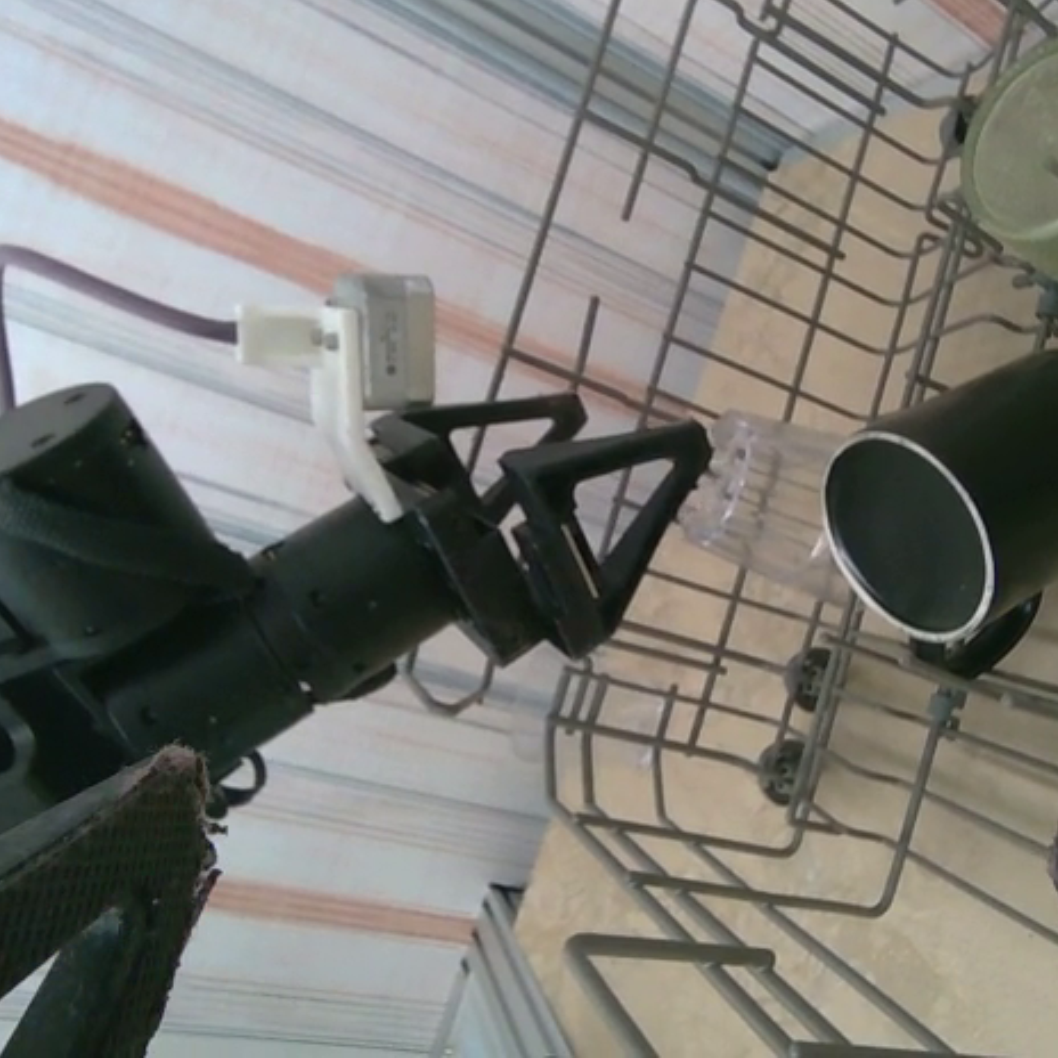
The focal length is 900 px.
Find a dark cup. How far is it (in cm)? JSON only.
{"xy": [972, 498], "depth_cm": 28.2}
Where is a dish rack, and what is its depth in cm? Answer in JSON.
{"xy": [874, 762], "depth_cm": 45.4}
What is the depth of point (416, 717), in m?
0.81
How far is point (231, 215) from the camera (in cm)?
70.5
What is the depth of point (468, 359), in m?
0.79
